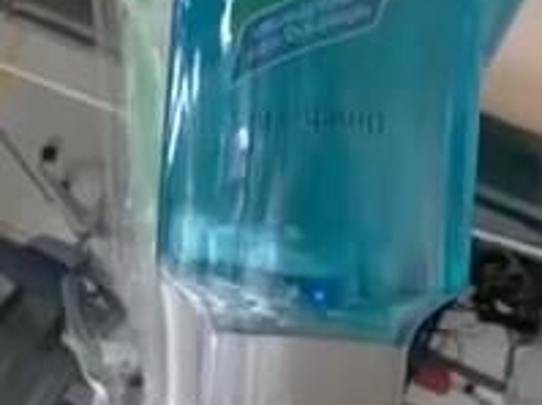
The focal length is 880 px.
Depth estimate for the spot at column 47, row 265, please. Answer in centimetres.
roughly 335.1 centimetres
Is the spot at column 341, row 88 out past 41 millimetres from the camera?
yes
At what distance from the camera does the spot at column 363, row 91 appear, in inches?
roughly 3.9 inches
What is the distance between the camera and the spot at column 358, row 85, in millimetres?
roughly 100 millimetres
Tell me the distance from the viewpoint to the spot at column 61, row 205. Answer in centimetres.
roughly 389.3 centimetres
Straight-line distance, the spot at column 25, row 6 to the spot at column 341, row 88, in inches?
roughly 8.9 inches
